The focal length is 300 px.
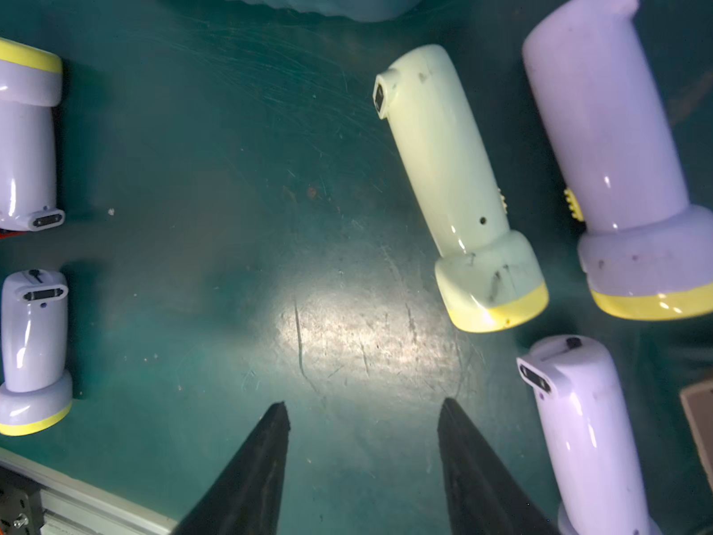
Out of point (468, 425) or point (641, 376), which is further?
point (641, 376)

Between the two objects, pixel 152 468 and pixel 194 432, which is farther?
pixel 152 468

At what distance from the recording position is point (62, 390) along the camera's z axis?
0.258m

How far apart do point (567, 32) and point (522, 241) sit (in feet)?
0.257

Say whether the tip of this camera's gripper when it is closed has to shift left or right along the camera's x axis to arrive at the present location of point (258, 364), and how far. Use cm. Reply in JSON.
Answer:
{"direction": "left", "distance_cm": 7.6}

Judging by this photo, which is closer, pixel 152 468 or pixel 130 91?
pixel 130 91

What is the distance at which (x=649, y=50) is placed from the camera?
0.135m

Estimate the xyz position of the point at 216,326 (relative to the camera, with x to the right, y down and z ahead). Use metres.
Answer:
(-0.104, 0.041, 0.223)

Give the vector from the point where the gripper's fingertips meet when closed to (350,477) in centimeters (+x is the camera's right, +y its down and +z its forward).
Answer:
(-0.8, 9.2, 12.4)

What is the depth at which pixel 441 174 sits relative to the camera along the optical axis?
13.7 centimetres

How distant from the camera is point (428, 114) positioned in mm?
134

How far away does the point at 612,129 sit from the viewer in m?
0.117

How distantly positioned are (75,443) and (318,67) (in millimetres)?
383

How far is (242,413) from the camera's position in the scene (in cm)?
23.2

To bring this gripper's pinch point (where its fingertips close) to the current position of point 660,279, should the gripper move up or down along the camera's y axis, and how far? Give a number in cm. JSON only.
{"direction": "up", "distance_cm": 4.4}

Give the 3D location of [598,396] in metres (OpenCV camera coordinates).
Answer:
(0.107, 0.053, 0.136)

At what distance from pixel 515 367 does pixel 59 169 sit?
35.3cm

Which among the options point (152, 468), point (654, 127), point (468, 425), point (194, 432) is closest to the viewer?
point (468, 425)

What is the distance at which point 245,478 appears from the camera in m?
0.067

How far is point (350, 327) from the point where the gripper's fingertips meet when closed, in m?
0.102

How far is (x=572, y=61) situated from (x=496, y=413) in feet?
0.565

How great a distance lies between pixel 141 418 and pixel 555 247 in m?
0.336

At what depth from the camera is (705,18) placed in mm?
129

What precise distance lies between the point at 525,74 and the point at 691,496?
9.02 inches

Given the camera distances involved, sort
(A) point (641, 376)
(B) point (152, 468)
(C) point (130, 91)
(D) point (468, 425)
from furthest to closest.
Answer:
1. (B) point (152, 468)
2. (C) point (130, 91)
3. (A) point (641, 376)
4. (D) point (468, 425)

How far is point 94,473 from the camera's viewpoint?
29.0 centimetres

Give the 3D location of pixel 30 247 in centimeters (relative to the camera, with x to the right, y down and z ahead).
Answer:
(-28.1, -1.6, 25.3)
